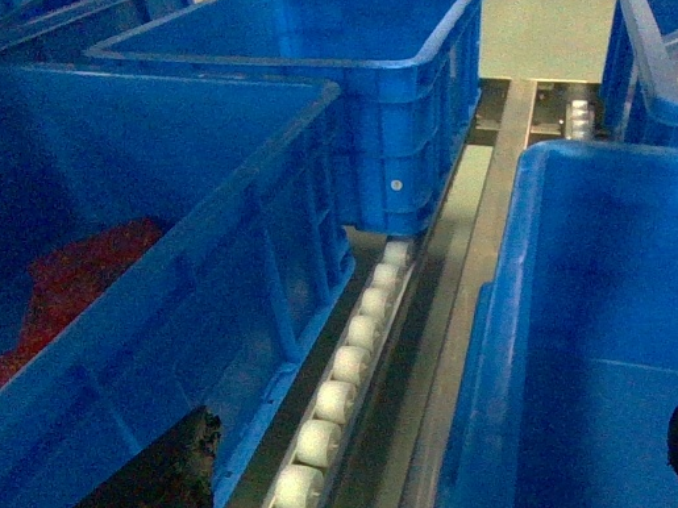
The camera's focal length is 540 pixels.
Q1. Is the gripper's fingertip position short of the blue crate located at <647, 291> after moving 350 millimetres forward?
A1. No

Q2. What lateral direction should the gripper take to approach the blue crate located at <647, 291>?
A2. Right

